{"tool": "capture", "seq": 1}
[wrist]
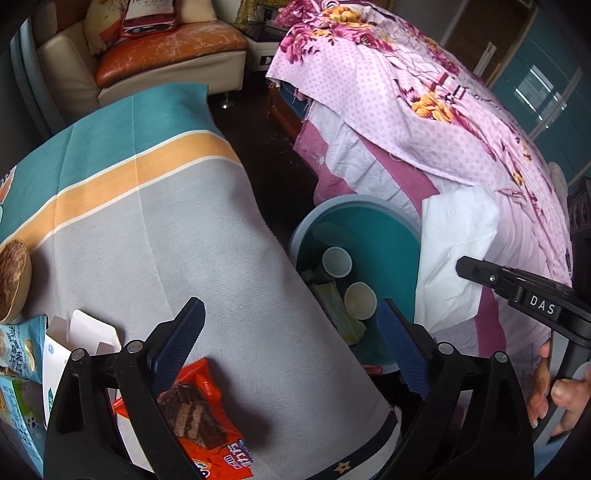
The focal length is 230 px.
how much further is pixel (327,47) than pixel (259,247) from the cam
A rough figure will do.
6 in.
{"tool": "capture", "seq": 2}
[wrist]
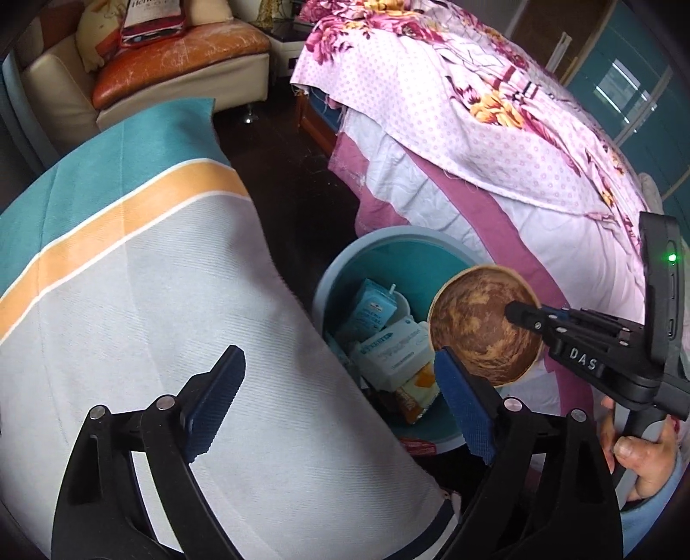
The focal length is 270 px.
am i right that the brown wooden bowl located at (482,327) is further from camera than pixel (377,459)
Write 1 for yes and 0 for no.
1
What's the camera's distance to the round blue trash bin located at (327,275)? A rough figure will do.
9 in.
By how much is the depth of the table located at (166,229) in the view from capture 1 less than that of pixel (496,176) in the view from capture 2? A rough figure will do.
3 in.
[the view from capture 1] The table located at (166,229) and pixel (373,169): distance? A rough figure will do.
15 in.
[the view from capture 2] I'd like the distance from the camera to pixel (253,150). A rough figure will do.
36 in.
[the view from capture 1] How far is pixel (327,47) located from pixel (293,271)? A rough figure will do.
18 in.
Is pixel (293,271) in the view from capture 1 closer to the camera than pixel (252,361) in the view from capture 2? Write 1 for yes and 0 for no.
0
